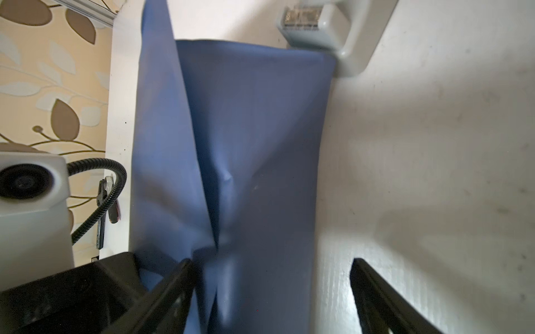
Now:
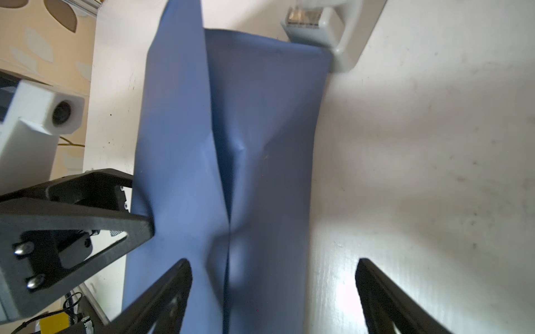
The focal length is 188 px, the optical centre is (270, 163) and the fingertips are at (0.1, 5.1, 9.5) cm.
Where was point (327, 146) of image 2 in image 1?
[334, 161]
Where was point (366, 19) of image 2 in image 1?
[377, 14]
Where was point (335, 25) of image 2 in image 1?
[338, 25]
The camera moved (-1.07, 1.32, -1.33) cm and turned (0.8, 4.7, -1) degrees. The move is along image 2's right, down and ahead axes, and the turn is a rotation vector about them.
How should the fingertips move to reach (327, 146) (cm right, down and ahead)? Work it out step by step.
Match in image 1: (334, 161)
Lens distortion: small, but non-square pixels can throw off triangulation
Depth ~ 14.4 cm
Right of the camera = (x - centre x) * depth / focal length = (327 - 270) * 14.4 / 188 = 4.4 cm
Down from the camera = (y - centre y) * depth / focal length = (146 - 163) * 14.4 / 188 = -1.3 cm
Offset = (right, down, depth) - fingertips = (4.4, -1.3, 14.4) - (0.1, 5.1, 9.5) = (4.3, -6.4, 4.9) cm
Would the fingertips close on that exact spot? no
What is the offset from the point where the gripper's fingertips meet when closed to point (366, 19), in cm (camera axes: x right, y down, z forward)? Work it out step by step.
Match in image 1: (377, 14)
Lens distortion: small
With the camera's turn undone = (377, 14) rotated by (-0.8, -4.7, 1) degrees = (359, 26)
Parallax in x = 359 - 366 = -7 px, too small to triangulate
Depth ~ 12.0 cm
Right of the camera ~ 6.2 cm
Down from the camera ~ -8.7 cm
Offset = (right, down, depth) - fingertips = (6.2, -8.7, 12.0) - (0.1, 5.1, 9.5) = (6.1, -13.8, 2.5) cm
Would the fingertips close on that exact spot? no
